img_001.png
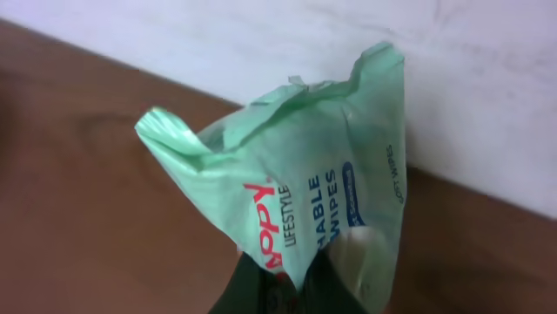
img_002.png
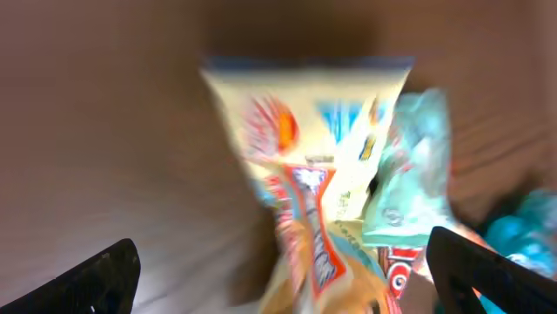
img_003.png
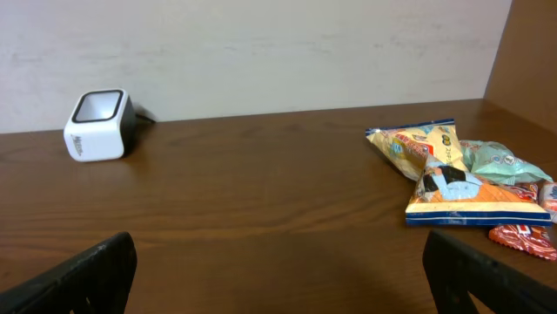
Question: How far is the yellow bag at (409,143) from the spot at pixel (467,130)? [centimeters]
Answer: 23.9 centimeters

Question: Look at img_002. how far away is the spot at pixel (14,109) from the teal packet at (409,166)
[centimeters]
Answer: 27.7 centimeters

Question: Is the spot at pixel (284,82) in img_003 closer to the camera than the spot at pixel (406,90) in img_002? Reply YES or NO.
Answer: NO

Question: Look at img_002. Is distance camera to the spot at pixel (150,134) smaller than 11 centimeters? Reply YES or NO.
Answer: NO

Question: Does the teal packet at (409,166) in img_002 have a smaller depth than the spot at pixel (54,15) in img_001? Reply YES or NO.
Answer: YES

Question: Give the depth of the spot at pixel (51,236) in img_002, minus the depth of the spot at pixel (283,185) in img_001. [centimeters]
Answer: 12.4 centimeters

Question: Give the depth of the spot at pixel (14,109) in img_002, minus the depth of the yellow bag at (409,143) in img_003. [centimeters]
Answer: -17.3 centimeters

